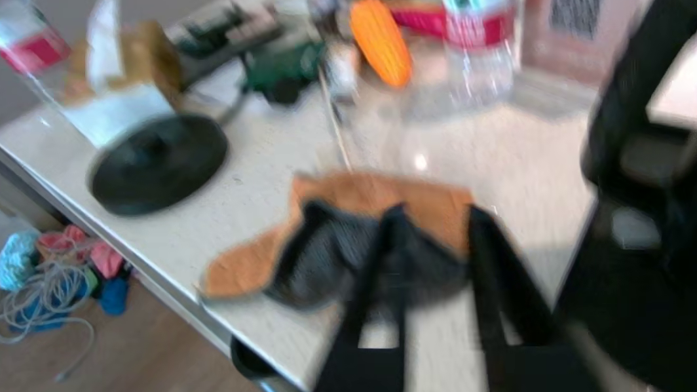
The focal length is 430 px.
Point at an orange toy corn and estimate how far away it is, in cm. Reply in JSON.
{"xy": [377, 35], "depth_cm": 45.3}
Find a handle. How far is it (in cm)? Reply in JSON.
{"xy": [677, 20], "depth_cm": 18.5}
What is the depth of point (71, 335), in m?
1.521
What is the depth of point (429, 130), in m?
0.404
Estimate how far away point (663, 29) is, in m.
0.190
